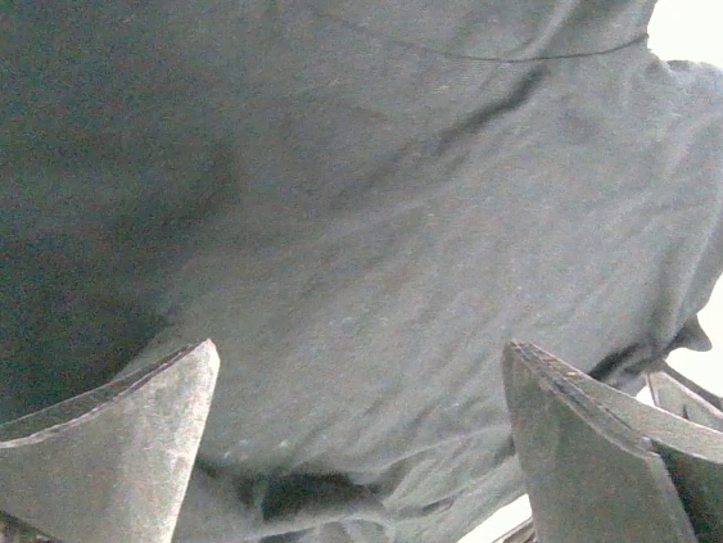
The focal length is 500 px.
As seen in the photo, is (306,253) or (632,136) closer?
(306,253)

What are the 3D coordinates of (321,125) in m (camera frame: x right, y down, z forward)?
(-0.011, -0.042, 0.148)

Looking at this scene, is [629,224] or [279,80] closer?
[279,80]

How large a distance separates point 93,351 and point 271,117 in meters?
0.084

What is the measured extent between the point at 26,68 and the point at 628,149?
25.9 centimetres

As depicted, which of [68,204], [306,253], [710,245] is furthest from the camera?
[710,245]

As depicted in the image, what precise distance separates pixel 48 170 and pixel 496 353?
0.834 ft

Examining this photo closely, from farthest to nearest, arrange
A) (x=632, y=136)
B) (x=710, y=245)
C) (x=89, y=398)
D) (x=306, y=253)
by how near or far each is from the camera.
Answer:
(x=710, y=245)
(x=632, y=136)
(x=306, y=253)
(x=89, y=398)

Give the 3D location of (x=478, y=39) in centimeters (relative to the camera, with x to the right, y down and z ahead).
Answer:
(3.8, -7.5, 16.2)

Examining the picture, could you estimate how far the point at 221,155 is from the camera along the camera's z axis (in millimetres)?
136

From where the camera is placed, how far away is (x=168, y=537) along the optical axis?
0.115m

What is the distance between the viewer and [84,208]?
0.124 metres

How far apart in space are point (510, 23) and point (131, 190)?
0.129 meters

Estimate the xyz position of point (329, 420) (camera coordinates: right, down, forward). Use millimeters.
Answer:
(-15, 71, 238)

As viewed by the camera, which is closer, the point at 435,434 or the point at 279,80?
the point at 279,80

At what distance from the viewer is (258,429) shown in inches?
8.30

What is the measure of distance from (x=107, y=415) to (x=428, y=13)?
13.2 centimetres

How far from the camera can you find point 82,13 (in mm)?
104

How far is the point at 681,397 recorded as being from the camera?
419 mm

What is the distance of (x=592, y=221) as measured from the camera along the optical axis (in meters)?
0.280

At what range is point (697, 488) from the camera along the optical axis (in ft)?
0.189

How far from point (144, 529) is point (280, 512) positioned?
0.161 m

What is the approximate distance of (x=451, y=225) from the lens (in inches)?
8.19
